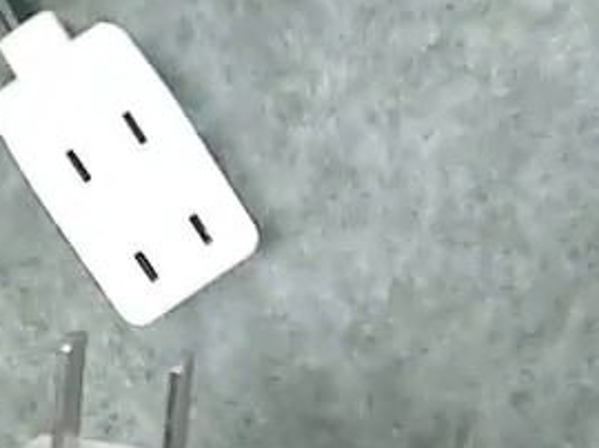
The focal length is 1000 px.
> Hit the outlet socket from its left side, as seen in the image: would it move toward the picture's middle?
Yes.
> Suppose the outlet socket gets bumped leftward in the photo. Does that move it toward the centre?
No.
